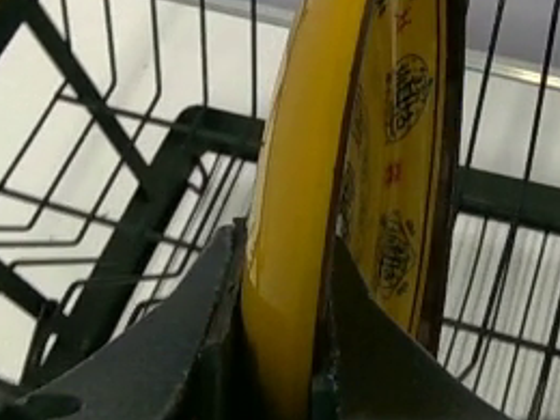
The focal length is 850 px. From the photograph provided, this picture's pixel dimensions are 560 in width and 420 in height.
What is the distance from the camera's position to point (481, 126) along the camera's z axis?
557 mm

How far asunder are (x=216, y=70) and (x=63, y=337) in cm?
24.7

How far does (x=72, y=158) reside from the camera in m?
0.575

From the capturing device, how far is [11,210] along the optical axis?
0.593 metres

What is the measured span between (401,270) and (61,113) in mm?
458

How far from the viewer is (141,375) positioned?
0.283ft

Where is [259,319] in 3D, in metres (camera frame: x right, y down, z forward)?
(-0.002, 0.012, 0.095)

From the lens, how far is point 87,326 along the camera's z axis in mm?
477

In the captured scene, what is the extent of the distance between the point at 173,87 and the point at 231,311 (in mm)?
533

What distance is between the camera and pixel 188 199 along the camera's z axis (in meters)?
0.553

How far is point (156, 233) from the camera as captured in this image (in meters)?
0.516

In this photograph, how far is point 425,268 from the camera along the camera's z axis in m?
0.228

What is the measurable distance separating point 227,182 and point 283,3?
0.190 meters

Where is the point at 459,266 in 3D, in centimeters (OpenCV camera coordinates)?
(10.6, 3.2, 49.4)

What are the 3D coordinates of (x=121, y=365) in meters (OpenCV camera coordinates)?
(-0.016, 0.016, 0.090)

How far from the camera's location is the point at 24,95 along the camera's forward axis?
642 mm
